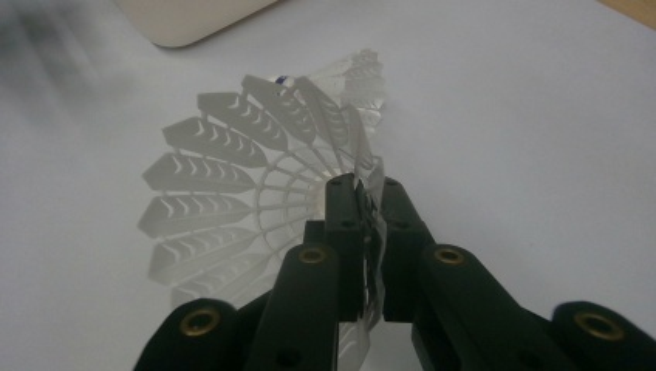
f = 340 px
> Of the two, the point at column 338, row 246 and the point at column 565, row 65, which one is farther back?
The point at column 565, row 65, by depth.
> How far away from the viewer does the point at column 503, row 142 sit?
Approximately 22.8 centimeters.
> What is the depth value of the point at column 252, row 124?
Maybe 14.0 centimeters.
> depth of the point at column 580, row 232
About 19.9 centimeters.
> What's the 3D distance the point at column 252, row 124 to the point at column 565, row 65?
It comes to 25.6 centimeters.
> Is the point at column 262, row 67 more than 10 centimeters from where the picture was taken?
Yes.
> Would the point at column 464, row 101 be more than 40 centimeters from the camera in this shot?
No.
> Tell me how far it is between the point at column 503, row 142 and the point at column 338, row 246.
Straight line: 19.5 centimeters.
